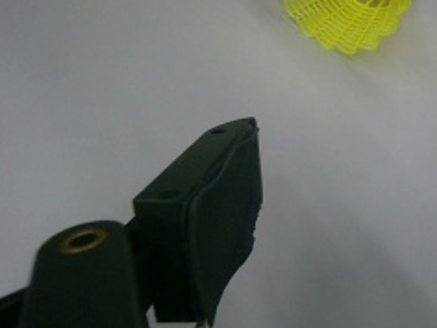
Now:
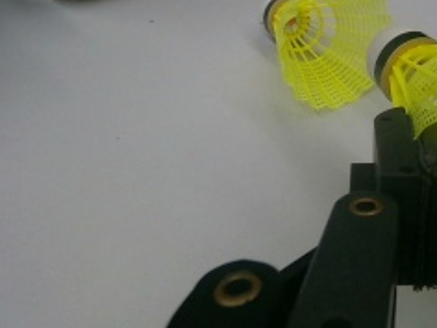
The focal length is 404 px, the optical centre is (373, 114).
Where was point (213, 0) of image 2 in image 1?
out of view
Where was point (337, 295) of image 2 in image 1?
on the gripper
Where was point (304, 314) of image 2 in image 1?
on the gripper
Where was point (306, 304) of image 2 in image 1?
on the gripper
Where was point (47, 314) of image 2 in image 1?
out of view
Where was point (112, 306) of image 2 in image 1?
[165, 1]
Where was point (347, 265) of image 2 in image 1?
on the gripper
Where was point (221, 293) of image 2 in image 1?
on the gripper
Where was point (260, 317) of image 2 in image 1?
on the gripper
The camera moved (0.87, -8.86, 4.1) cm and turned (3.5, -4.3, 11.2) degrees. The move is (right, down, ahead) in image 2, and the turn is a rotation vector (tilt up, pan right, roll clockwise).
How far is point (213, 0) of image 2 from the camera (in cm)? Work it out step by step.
Match in image 1: out of view, so can't triangulate
Depth by eye ≈ 26.8 cm
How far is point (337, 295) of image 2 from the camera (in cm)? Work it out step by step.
Match in image 1: it moves with the camera, so can't triangulate
Depth by eye ≈ 5.3 cm
